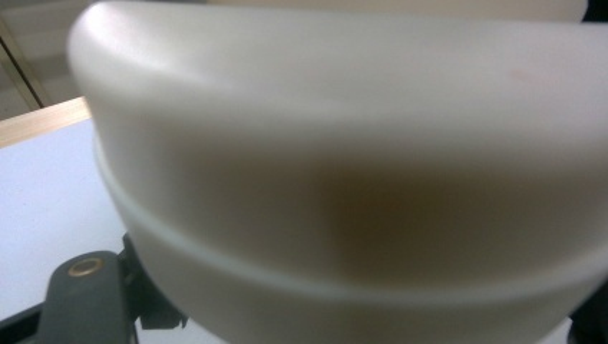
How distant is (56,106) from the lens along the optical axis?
304 millimetres

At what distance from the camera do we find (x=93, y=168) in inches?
7.68

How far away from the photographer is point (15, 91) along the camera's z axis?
3.404 feet

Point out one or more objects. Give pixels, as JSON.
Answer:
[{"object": "container", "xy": [344, 165]}]

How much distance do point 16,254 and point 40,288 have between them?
29 mm

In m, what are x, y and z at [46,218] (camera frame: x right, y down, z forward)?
(-0.135, 0.025, 0.163)

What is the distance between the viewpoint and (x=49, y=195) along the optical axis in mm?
176

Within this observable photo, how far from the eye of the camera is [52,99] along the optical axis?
1125 mm

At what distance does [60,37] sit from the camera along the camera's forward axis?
3.520 feet

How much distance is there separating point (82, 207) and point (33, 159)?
0.226 ft

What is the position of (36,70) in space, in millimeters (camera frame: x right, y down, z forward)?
(-915, -346, 1059)

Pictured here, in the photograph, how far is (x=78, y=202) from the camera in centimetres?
17.2

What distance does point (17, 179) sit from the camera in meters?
0.19
